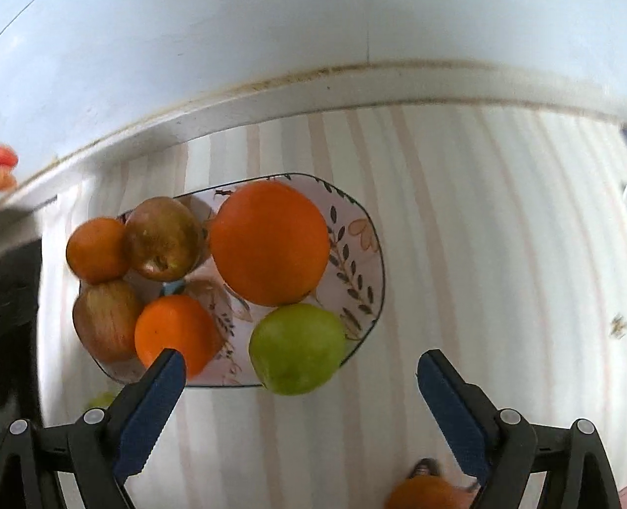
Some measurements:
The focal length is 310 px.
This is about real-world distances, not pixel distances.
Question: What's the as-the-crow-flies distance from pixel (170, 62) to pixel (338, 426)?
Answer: 32.9 cm

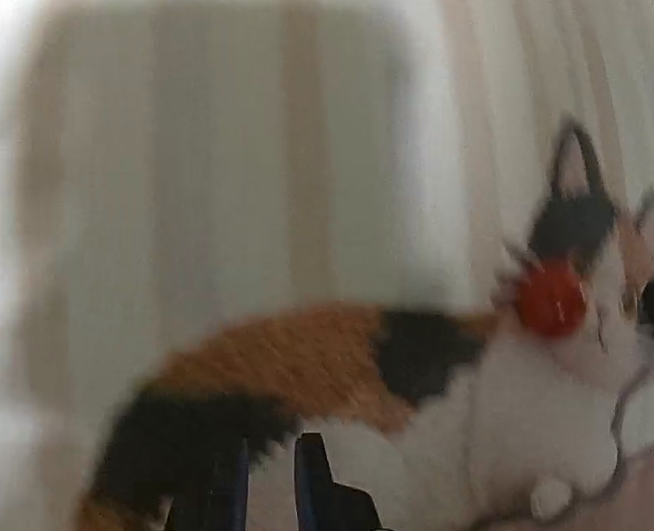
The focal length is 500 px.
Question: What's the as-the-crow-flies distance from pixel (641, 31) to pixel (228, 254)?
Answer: 26.5 cm

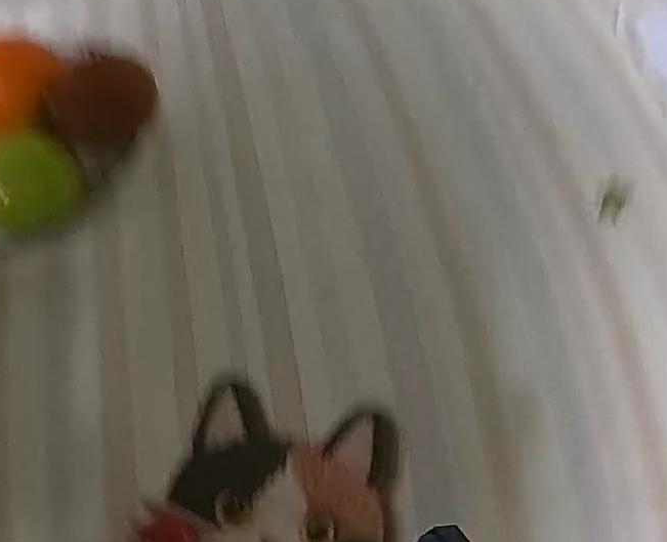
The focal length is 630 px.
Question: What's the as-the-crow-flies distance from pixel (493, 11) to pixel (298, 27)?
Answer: 14.1 cm

